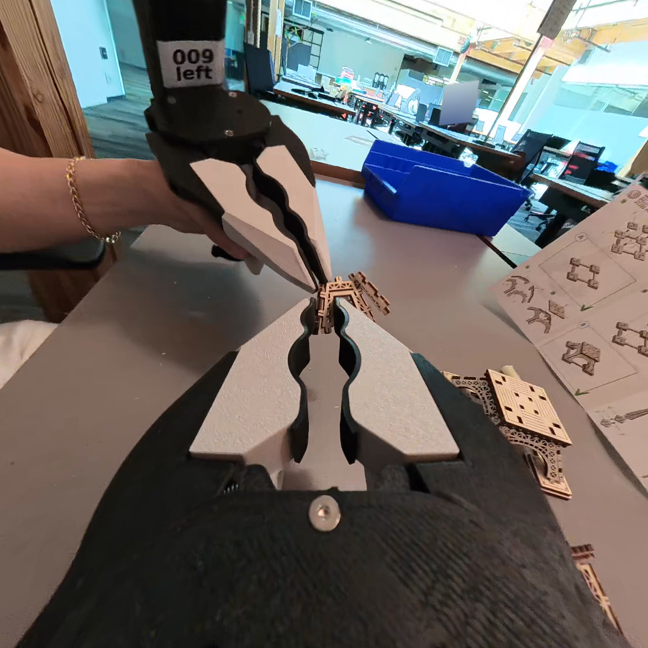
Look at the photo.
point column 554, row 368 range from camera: 0.290m
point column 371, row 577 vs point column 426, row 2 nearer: point column 371, row 577
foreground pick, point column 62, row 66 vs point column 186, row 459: point column 186, row 459
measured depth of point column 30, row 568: 0.112m
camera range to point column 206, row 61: 0.167m
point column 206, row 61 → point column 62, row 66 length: 0.739m
